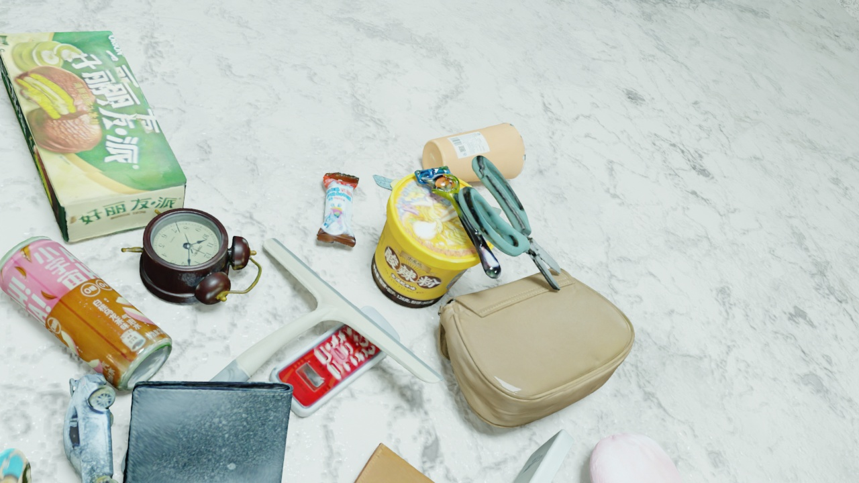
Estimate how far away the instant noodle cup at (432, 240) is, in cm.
66.7
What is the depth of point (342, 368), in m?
0.593
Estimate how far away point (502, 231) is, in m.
0.648
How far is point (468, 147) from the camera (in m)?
0.785
